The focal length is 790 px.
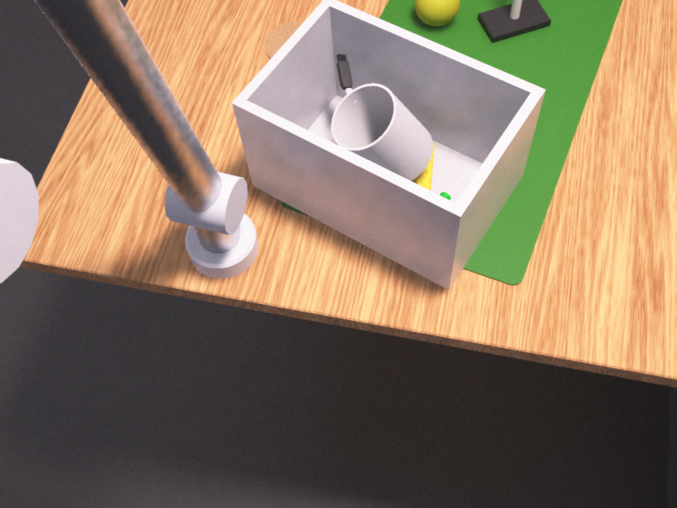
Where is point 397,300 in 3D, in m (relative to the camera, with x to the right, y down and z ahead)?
(0.072, 0.057, 0.974)

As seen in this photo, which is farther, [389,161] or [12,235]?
[389,161]

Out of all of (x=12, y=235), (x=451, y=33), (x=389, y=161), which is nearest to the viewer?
(x=12, y=235)

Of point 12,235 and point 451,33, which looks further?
point 451,33

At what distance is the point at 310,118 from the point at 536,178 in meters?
0.32

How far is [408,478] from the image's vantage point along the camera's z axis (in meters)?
1.65

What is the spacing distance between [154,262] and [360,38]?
387 mm

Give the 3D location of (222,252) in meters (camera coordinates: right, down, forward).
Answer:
(-0.143, -0.002, 0.978)

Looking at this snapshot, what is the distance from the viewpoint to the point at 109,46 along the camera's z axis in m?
0.60

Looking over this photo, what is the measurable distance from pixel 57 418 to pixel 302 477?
564 mm

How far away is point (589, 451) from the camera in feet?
5.43

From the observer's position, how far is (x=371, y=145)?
0.92 metres

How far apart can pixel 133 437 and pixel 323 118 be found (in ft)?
3.11

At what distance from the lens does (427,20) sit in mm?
1164

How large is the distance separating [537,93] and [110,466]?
124.0cm

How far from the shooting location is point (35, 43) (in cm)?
231.7

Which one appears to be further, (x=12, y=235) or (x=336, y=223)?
(x=336, y=223)

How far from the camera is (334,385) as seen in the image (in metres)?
1.75

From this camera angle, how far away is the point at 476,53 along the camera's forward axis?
3.808ft

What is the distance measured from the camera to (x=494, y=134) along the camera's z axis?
1.00 meters

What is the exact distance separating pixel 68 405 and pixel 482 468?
914mm

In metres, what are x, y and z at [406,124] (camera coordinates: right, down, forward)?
(0.081, -0.154, 0.940)

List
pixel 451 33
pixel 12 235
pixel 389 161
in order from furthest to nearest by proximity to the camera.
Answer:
1. pixel 451 33
2. pixel 389 161
3. pixel 12 235
